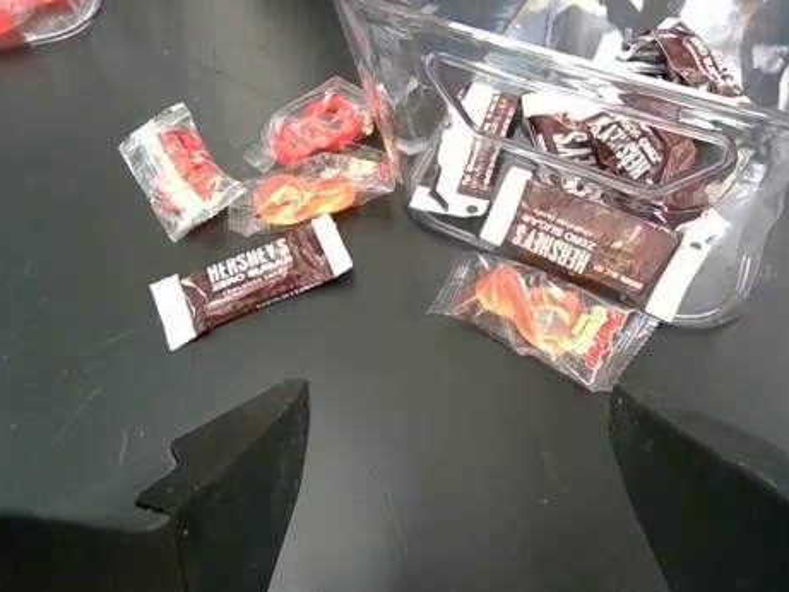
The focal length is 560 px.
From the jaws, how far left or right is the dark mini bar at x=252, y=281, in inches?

2.9 inches to the left.

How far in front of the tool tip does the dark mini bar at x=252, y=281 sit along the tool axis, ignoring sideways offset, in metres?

0.115 metres.

